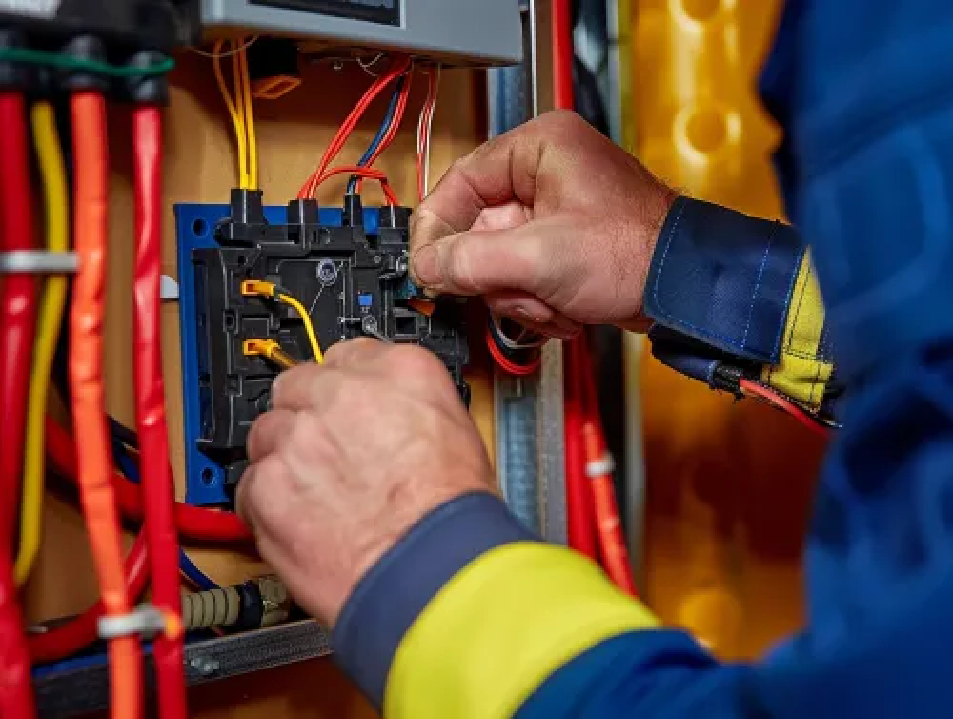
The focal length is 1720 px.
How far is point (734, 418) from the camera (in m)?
1.141
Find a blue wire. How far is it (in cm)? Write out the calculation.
Position in the image: (136, 479)
Opposite edges: (113, 437), (206, 590)
Apparent span = √((206 - 113)² + (590 - 437)²) = 179 px
Physical span ≈ 9.3 cm
Depth = focal length · physical span / apparent span = 1720 · 9.3 / 179 = 89.4 cm
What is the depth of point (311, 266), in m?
0.951
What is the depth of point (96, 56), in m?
0.798
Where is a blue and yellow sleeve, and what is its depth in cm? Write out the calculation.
Position in the image: (740, 306)
Opposite edges: (666, 220), (835, 414)
Apparent span = √((835 - 666)² + (414 - 220)²) = 257 px
Physical span ≈ 14.8 cm
Depth = focal length · physical span / apparent span = 1720 · 14.8 / 257 = 99.1 cm
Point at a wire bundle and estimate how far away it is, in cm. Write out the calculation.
Position in the image: (239, 107)
Opposite edges: (229, 41), (252, 187)
Apparent span = √((252 - 229)² + (187 - 41)²) = 148 px
Physical span ≈ 8.1 cm
Depth = focal length · physical span / apparent span = 1720 · 8.1 / 148 = 94.1 cm
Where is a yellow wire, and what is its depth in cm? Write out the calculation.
Position in the image: (44, 336)
Opposite edges: (21, 584), (52, 107)
Apparent span = √((52 - 21)² + (584 - 107)²) = 478 px
Physical span ≈ 22.7 cm
Depth = focal length · physical span / apparent span = 1720 · 22.7 / 478 = 81.7 cm
